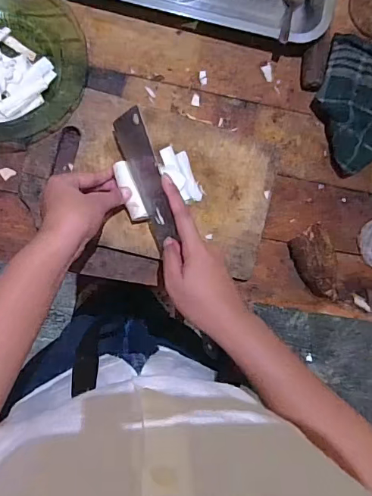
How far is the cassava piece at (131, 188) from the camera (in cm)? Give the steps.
Edge pixels: (118, 161), (141, 221)
Real size ~ 7.4 cm
Size in pixels = sqrt((141 - 118)**2 + (221 - 161)**2) = 64 px
Focal length ~ 430 px
Distance = focal length * real size / size in pixels = 430 * 7.4 / 64 = 49.7 cm
